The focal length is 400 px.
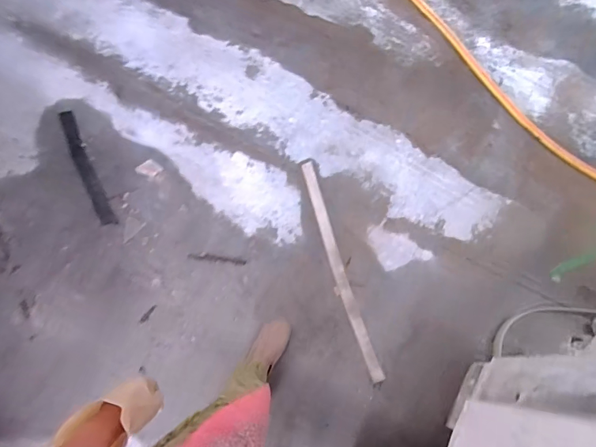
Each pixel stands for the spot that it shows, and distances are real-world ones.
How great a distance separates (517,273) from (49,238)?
143.1 centimetres

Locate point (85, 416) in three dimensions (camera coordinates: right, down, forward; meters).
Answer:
(-0.224, 0.204, 0.418)

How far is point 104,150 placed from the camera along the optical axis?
1.098m

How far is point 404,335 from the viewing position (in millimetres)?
1206

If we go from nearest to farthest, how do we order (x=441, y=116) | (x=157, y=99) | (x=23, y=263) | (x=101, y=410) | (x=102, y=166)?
(x=101, y=410) < (x=23, y=263) < (x=102, y=166) < (x=157, y=99) < (x=441, y=116)

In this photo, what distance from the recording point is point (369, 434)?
111.8 cm

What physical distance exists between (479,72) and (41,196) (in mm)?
1529

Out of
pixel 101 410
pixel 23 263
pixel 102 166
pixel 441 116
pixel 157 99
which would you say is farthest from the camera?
pixel 441 116

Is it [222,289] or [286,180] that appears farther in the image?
[286,180]

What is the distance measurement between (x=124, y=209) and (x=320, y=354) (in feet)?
2.225

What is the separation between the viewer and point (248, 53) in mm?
1336

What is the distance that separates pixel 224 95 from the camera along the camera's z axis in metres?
1.271

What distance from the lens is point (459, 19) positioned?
1.559 metres

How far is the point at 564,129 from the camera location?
1537 millimetres

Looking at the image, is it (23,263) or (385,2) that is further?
(385,2)

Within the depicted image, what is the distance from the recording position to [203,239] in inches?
44.44

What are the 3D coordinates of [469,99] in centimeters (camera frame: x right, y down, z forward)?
(63.2, -45.8, 145.7)

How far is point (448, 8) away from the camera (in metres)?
1.562

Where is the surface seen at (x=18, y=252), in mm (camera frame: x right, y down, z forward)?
(-692, 72, 978)

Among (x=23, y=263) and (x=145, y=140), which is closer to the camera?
(x=23, y=263)

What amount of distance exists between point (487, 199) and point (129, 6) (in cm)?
137.4

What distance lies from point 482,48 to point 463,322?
1.059 m

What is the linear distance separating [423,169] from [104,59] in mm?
1076
